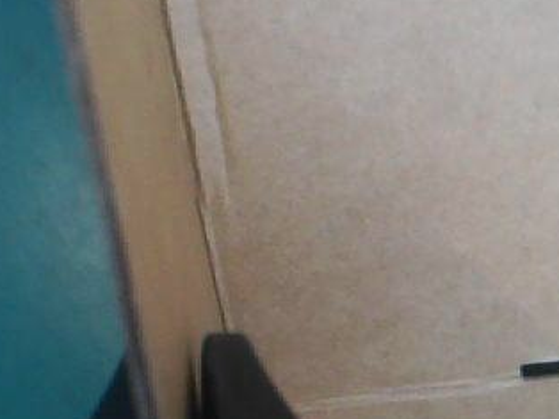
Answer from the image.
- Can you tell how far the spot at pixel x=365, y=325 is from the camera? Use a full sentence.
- The camera sees the spot at pixel x=365, y=325 at a depth of 200 millimetres.
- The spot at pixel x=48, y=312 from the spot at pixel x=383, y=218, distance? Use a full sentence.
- The direct distance between the spot at pixel x=48, y=312 and the spot at pixel x=383, y=218 works out to 79 millimetres.
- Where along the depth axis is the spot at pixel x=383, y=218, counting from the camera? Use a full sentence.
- The spot at pixel x=383, y=218 has a depth from the camera of 189 millimetres.
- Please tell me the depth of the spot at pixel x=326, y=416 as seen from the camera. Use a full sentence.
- The photo places the spot at pixel x=326, y=416 at a depth of 209 millimetres.
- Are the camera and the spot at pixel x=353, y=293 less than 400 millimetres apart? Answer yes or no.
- yes
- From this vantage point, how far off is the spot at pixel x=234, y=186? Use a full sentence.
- In camera coordinates, the spot at pixel x=234, y=186 has a depth of 188 millimetres.
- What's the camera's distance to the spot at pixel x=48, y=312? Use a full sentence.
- The camera sees the spot at pixel x=48, y=312 at a depth of 202 millimetres.
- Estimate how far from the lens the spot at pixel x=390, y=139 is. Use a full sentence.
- The range from the camera to the spot at pixel x=390, y=139 is 182 millimetres.
